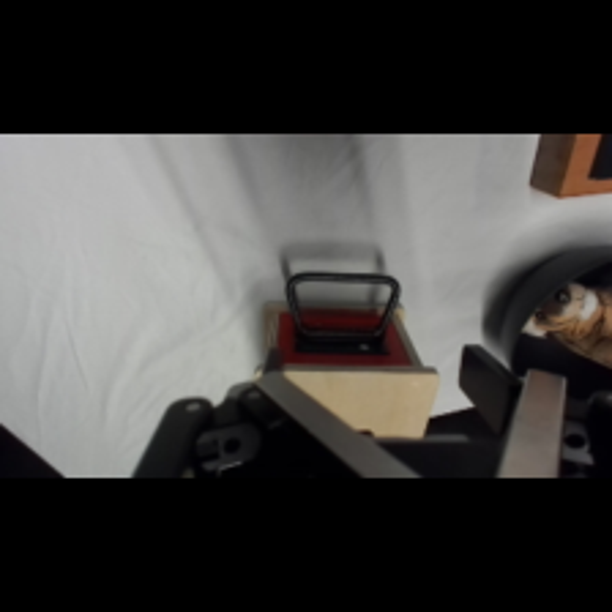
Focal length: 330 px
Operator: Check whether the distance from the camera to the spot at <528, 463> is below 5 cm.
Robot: no
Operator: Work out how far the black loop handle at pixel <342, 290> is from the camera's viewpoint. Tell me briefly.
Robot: The depth is 35.1 cm.
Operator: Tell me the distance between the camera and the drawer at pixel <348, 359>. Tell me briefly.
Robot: It's about 29.1 cm away.
